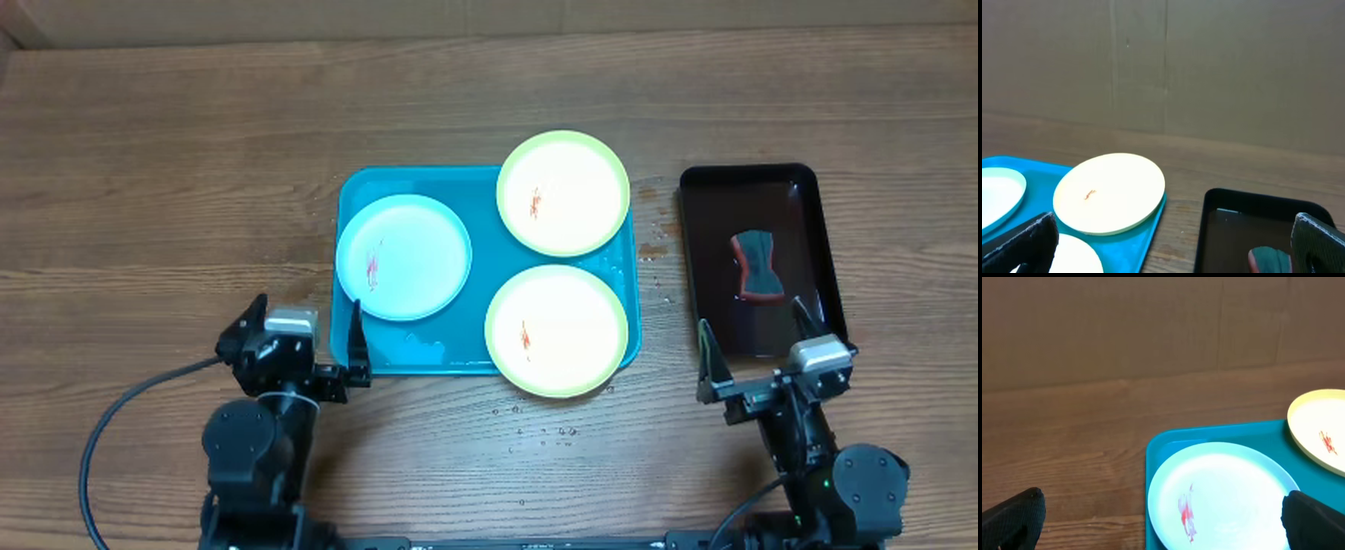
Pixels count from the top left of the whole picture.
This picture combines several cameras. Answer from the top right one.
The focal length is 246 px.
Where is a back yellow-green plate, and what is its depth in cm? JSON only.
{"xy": [1110, 193], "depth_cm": 44.0}
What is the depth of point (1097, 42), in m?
0.639
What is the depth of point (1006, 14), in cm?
66.5
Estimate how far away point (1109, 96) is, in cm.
69.2
